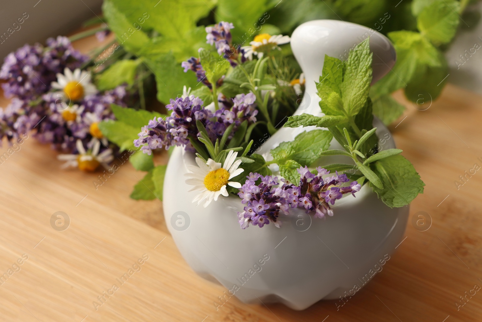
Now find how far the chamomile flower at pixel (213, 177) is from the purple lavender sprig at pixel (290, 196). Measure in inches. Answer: 1.3
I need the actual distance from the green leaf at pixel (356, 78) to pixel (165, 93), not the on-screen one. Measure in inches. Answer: 4.3
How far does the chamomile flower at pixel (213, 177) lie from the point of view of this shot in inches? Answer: 10.2
